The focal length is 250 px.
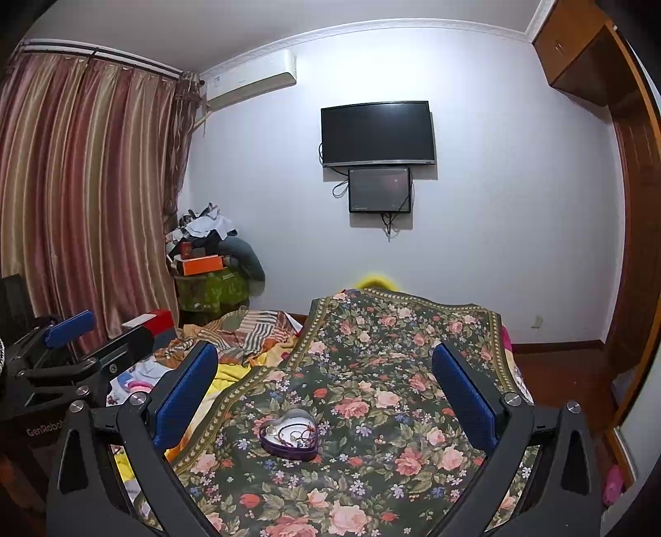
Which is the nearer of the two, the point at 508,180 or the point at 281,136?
the point at 508,180

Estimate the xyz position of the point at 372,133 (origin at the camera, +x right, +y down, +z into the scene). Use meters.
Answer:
(0.311, -0.854, 1.376)

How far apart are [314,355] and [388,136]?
51.61 inches

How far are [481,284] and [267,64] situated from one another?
2.163 meters

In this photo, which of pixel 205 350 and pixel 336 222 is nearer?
pixel 205 350

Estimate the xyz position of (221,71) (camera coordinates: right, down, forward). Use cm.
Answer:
(-90.1, -180.7, 161.7)

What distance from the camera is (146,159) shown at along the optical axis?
1456 mm

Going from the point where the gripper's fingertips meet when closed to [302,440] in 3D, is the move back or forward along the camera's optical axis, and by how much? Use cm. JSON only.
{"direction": "forward", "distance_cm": 20.7}

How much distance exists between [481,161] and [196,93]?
237.5cm

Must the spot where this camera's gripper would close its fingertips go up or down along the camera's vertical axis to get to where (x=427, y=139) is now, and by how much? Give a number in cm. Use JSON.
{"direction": "up", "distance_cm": 83.2}

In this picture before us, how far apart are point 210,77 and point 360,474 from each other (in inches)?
107.51

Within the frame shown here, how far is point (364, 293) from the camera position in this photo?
0.967m

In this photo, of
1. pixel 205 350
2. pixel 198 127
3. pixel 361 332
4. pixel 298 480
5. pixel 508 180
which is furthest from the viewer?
pixel 198 127

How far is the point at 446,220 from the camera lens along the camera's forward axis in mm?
1401

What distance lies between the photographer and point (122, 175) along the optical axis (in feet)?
4.263

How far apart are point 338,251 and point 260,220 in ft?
2.056

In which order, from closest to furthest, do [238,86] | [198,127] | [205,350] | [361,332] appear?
[205,350], [361,332], [238,86], [198,127]

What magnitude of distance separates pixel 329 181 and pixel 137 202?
1.393 m

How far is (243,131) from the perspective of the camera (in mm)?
1726

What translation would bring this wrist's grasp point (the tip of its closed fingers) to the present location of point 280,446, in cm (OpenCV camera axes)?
(-6.3, 22.4, 18.8)

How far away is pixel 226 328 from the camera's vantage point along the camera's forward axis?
1.178 meters

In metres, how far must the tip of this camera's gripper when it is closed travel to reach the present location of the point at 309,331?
0.707

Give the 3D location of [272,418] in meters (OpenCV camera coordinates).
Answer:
(-0.089, 0.264, 0.407)

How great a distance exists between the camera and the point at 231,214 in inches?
74.29

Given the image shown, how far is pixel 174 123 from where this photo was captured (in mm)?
1627

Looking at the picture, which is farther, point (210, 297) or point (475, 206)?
point (210, 297)

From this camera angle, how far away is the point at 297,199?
169.4cm
